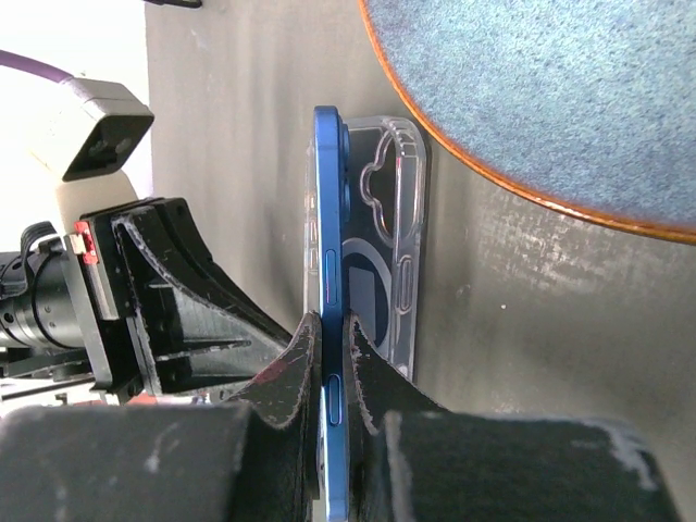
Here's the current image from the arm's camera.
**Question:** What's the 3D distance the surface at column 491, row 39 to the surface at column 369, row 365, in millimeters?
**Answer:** Approx. 81 millimeters.

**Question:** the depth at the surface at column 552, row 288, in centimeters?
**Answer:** Approx. 11.3 centimeters.

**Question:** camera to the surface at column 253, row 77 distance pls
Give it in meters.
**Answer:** Approx. 0.267 meters.

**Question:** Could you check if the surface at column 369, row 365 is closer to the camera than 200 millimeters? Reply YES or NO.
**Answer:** YES.

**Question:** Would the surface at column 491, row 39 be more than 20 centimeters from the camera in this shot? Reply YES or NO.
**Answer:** NO.

